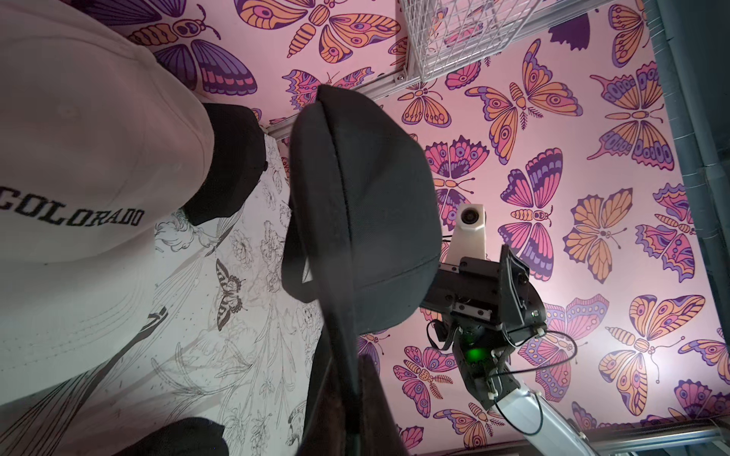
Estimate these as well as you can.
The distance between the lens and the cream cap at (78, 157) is 147 mm.
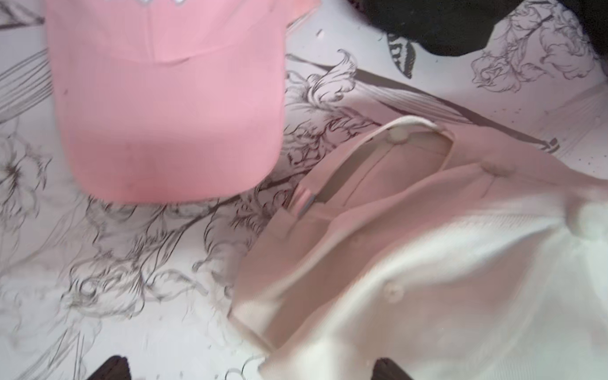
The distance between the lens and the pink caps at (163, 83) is 164 mm.
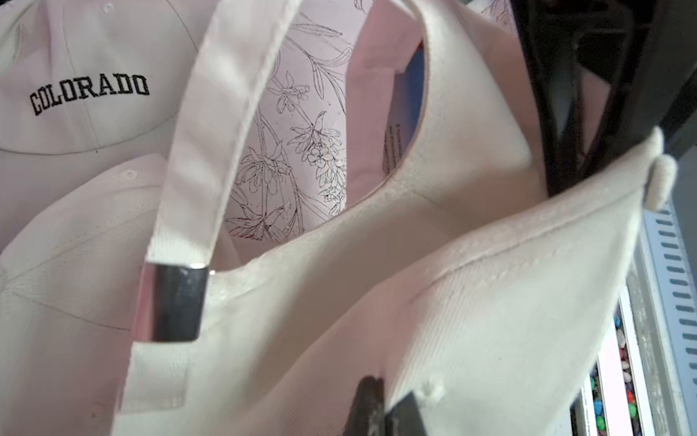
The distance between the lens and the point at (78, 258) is 225 mm.
